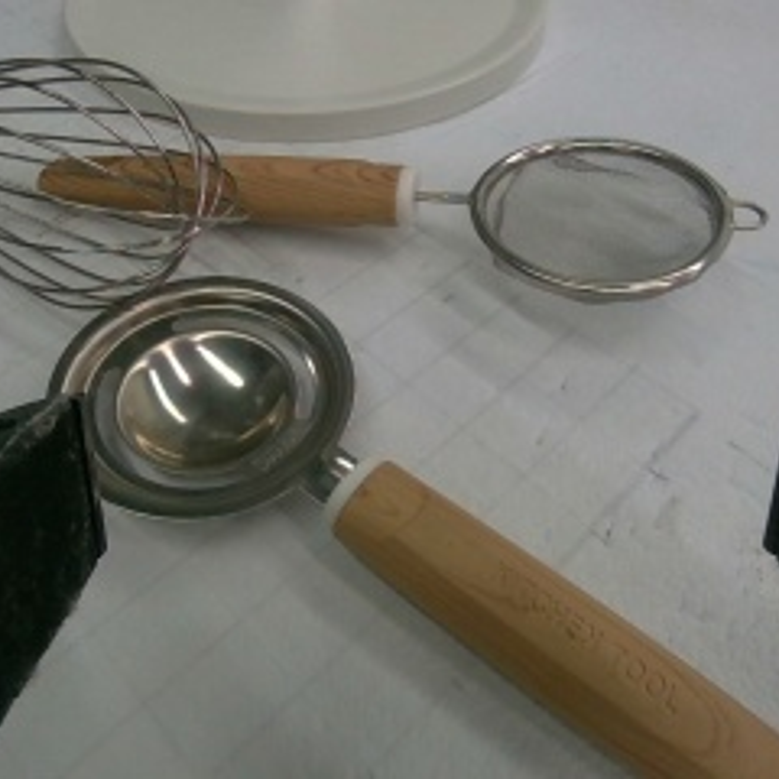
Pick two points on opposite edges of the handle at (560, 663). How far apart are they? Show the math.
Actual size ≈ 2.1 cm
Opposite edges: (536, 697), (602, 605)
Apparent size = √((602 - 536)² + (697 - 605)²) = 113 px
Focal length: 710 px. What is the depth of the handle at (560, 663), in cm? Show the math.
Distance from the camera = focal length · actual size / apparent size = 710 · 2.1 / 113 = 13.2 cm
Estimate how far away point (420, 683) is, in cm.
13.7
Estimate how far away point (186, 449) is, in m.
0.158
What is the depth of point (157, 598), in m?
0.149
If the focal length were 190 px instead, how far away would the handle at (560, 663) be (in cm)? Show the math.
Distance from the camera = focal length · actual size / apparent size = 190 · 2.1 / 113 = 3.5 cm
